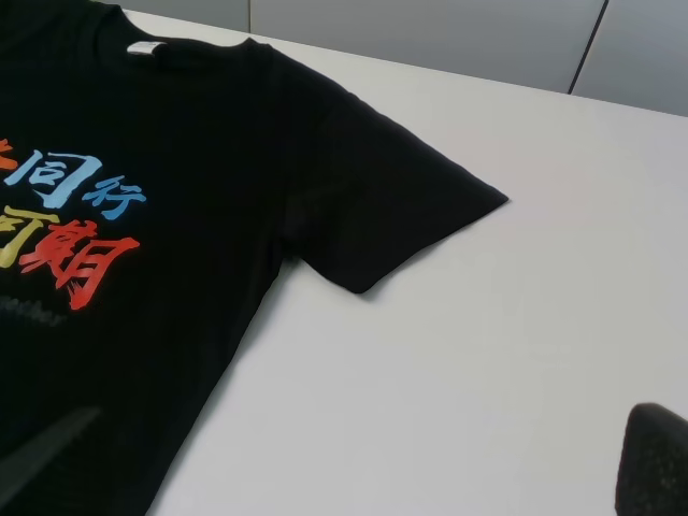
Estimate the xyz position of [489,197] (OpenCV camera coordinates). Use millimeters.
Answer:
(116, -51, 532)

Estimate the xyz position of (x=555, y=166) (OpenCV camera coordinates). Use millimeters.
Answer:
(181, -81, 570)

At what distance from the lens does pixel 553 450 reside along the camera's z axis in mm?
396

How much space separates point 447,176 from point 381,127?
0.078 meters

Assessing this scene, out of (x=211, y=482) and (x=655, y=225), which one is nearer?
(x=211, y=482)

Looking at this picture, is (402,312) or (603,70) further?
(603,70)

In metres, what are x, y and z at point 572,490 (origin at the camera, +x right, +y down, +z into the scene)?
(0.131, 0.134, 0.383)

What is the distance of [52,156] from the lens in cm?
50.6

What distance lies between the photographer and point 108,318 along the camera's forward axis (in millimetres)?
414

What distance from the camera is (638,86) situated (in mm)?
756

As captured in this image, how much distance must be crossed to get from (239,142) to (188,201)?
0.080m

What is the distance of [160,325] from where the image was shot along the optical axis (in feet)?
1.367

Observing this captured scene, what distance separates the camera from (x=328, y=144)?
0.554m

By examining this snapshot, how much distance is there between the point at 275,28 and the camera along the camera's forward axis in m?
0.802

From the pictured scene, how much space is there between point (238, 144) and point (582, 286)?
0.291 metres

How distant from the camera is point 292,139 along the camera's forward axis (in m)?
0.554

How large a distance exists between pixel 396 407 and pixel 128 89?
36.8 centimetres

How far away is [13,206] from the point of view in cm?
46.9

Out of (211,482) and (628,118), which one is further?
(628,118)

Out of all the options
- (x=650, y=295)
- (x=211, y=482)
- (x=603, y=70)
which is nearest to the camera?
(x=211, y=482)

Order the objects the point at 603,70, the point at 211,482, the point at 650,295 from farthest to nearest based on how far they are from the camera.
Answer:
the point at 603,70 > the point at 650,295 > the point at 211,482

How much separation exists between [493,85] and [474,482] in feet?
1.335

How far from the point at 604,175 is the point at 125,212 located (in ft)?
1.297
